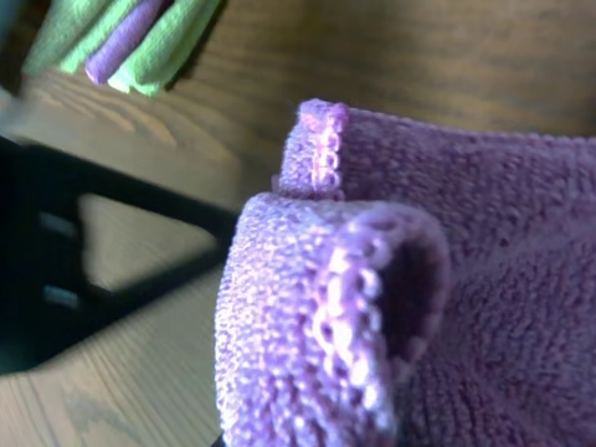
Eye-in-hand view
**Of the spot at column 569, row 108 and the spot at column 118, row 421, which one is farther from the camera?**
The spot at column 118, row 421

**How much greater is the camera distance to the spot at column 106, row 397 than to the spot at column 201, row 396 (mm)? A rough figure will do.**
59 millimeters

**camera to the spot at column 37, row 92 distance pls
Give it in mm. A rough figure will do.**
462 millimeters

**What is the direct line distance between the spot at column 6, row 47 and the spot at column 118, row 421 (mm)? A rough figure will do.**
239 millimeters

